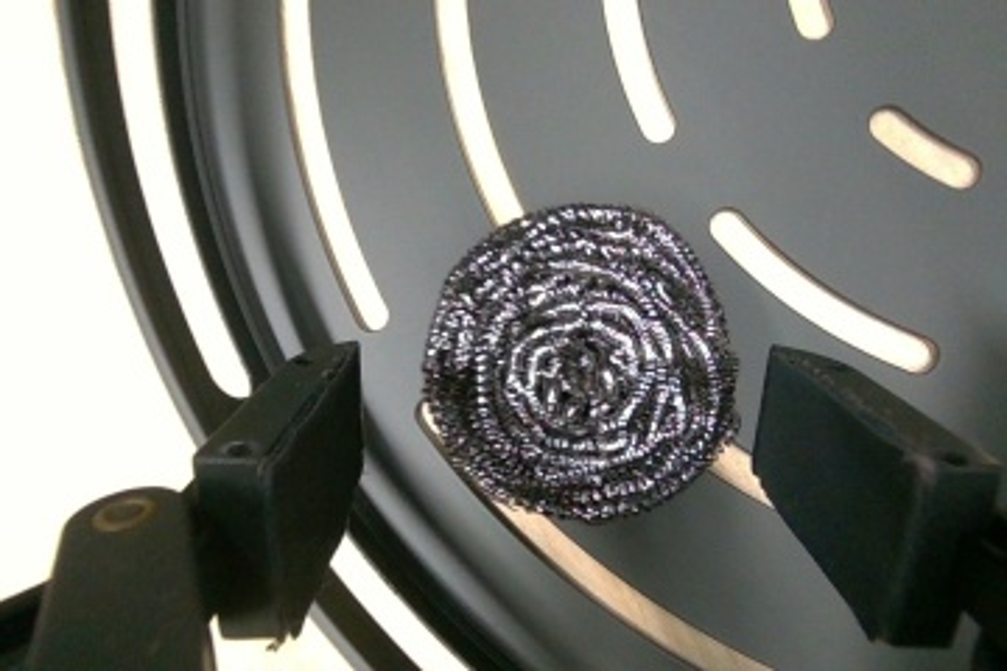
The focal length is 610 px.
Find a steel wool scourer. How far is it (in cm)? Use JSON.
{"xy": [580, 362], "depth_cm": 10.4}
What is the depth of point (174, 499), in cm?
6.5
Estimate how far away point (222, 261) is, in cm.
15.5
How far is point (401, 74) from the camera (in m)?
0.15
